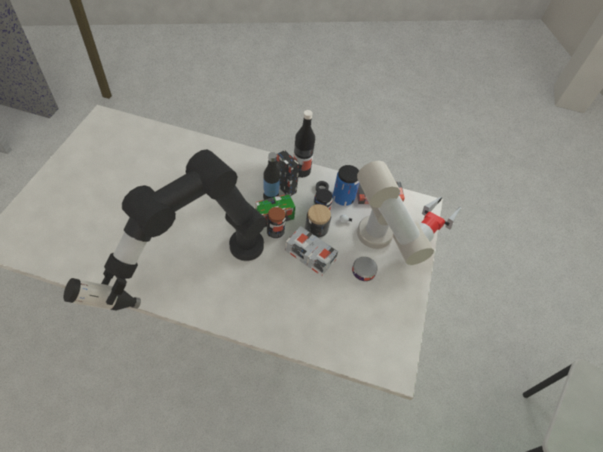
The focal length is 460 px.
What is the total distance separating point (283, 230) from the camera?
1.621 meters

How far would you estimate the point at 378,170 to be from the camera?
55.49 inches

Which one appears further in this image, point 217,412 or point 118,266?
point 217,412

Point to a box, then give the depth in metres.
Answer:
(310, 251), 1.564 metres

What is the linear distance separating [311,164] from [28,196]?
41.79 inches

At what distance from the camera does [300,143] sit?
1688mm

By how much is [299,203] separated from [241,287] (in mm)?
416

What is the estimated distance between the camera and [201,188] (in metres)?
1.164

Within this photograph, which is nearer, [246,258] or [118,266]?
[118,266]

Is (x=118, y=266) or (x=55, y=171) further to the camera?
(x=55, y=171)

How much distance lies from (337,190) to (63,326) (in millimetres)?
1496

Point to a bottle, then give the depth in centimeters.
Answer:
[304, 145], 169.1 centimeters

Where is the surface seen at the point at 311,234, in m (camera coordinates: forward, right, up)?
(1.604, 0.036, -0.030)

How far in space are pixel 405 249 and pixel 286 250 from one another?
1.354 ft

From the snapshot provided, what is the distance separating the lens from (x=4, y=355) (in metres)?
2.095

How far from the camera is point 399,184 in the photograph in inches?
71.00

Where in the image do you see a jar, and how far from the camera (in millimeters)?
(346, 185), 1665 millimeters

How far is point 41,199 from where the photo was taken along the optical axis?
5.498 ft

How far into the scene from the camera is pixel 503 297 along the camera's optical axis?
2.474 m

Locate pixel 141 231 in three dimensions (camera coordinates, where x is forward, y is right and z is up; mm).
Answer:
(1141, -400, -14)
